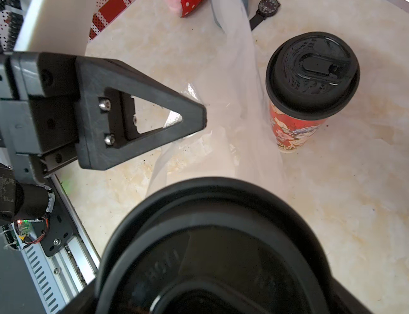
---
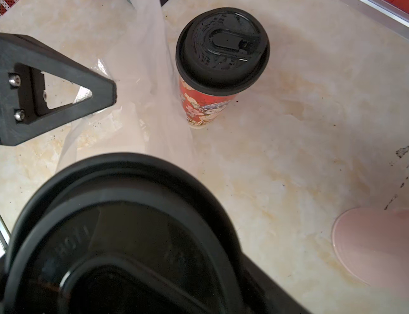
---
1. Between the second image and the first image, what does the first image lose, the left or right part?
right
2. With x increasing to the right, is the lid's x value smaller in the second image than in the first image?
yes
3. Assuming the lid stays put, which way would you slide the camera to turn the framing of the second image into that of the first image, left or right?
left
